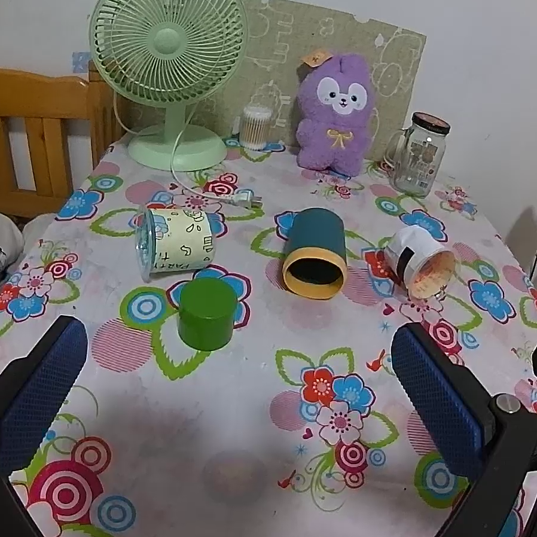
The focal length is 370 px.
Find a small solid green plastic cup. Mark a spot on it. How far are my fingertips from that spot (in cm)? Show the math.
Where the fingertips would meet: pixel (236, 310), depth ≈ 13.1 cm
Small solid green plastic cup: pixel (207, 314), depth ≈ 29.7 cm
Forward = object depth - fingertip depth = 29.7 - 13.1 = 16.6 cm
Right of the fingertips ≈ -2.4 cm
Down from the fingertips ≈ 4.8 cm
Distance = √(forward² + right² + down²) = √(16.6² + (-2.4)² + 4.8²) = 17.4 cm
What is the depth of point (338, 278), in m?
0.389
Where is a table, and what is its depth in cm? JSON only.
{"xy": [353, 401], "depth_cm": 28.2}
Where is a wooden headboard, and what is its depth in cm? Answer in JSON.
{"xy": [6, 119], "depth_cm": 70.7}
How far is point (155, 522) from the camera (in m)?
0.180
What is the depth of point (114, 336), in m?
0.314
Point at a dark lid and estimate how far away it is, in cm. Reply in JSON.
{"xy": [432, 122], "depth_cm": 55.5}
